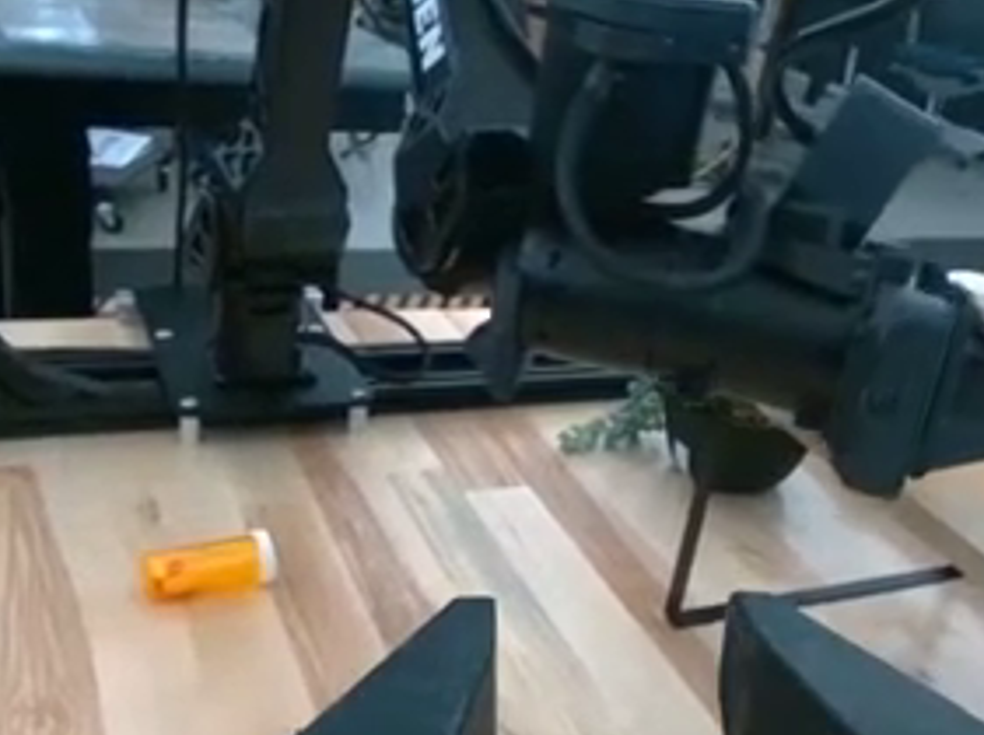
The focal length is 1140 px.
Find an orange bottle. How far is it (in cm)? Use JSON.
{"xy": [229, 565], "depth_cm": 56.5}
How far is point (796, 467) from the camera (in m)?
0.730
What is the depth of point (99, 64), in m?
0.973
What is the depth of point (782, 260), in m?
0.374
